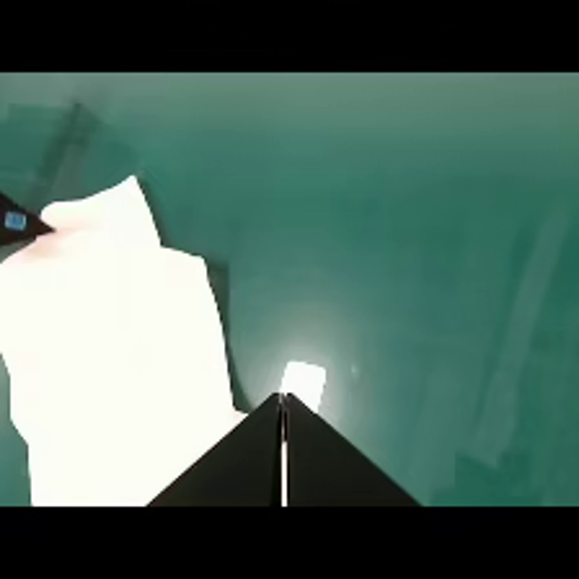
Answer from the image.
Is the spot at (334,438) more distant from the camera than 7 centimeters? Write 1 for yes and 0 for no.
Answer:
1
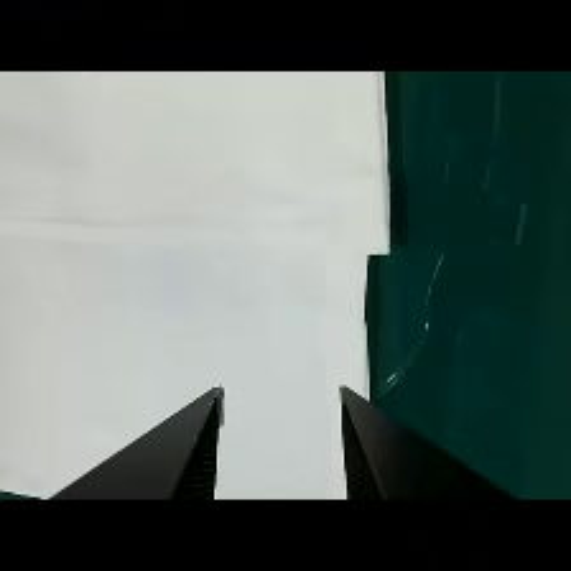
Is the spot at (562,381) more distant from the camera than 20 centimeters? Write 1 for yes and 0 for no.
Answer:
1
